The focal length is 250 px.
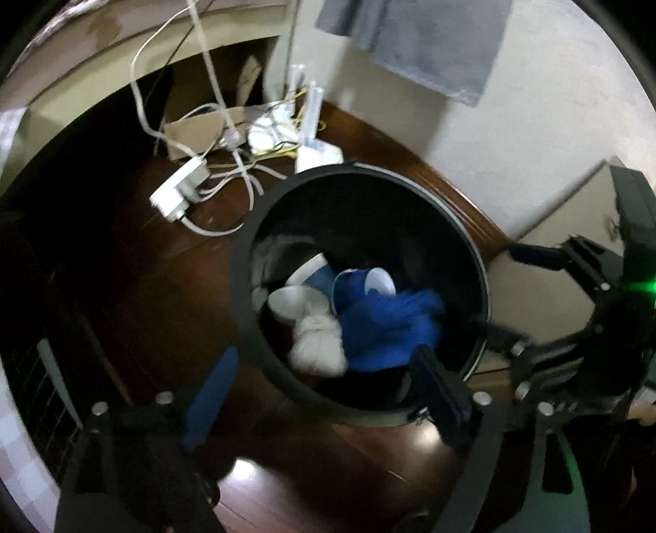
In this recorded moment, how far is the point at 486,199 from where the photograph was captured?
48.4 cm

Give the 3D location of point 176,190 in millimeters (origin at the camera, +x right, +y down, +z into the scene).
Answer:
(-282, -174, 414)

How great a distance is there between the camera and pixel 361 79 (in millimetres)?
465

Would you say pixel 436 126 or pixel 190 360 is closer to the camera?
pixel 190 360

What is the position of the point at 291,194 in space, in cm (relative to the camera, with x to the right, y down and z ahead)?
(-2.7, -8.0, 22.6)

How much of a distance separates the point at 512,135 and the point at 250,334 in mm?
568

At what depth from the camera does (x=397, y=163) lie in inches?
22.37

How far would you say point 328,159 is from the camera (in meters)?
0.527

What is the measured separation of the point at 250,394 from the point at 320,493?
0.713 ft

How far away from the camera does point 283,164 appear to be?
1.740 feet

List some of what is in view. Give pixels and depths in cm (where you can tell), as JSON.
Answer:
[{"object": "black round bin", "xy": [246, 287], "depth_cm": 17.8}, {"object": "white tissue wad", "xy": [318, 349]}, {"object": "power strip", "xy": [178, 195], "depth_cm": 41.4}, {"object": "blue cloth", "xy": [390, 328]}]

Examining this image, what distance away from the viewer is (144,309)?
0.370 metres

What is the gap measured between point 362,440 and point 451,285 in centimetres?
29.3

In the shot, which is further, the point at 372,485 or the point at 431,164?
the point at 431,164

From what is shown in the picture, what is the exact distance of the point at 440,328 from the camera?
257 mm

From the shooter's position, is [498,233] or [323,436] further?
[498,233]

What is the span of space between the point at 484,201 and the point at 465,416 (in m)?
0.596

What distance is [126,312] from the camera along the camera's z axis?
358 millimetres
